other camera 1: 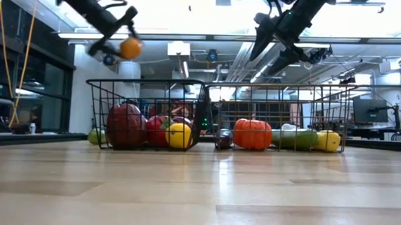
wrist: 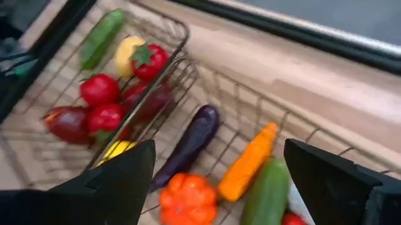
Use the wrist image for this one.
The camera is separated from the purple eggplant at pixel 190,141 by 30.6 cm.
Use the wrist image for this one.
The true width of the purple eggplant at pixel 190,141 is 3.8 cm.
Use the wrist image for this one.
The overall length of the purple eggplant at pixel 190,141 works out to 14.2 cm.
